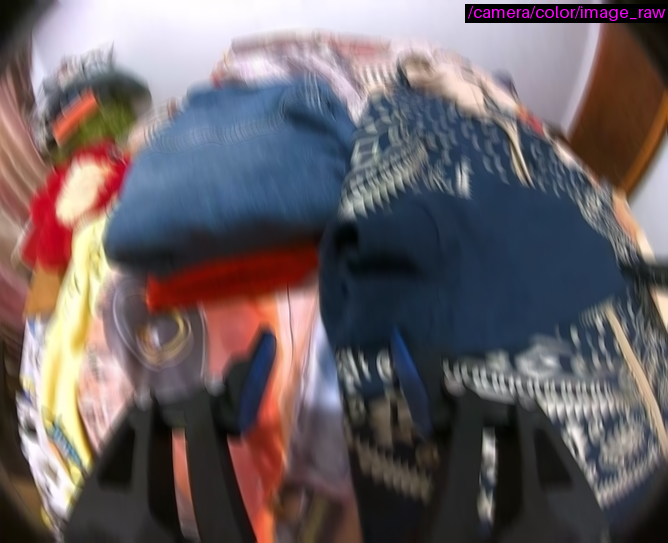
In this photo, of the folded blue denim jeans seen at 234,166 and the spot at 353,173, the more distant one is the folded blue denim jeans seen at 234,166.
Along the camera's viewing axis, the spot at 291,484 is 5.0 in out.
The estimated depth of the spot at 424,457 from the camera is 3.6 in.
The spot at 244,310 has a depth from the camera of 8.3 in.
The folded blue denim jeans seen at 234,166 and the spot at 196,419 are 6.2 in apart.
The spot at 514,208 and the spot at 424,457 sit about 8.2 in from each other.
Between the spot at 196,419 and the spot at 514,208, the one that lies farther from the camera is the spot at 514,208.
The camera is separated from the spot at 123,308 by 7.0 in.
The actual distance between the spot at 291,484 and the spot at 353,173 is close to 8.0 in.
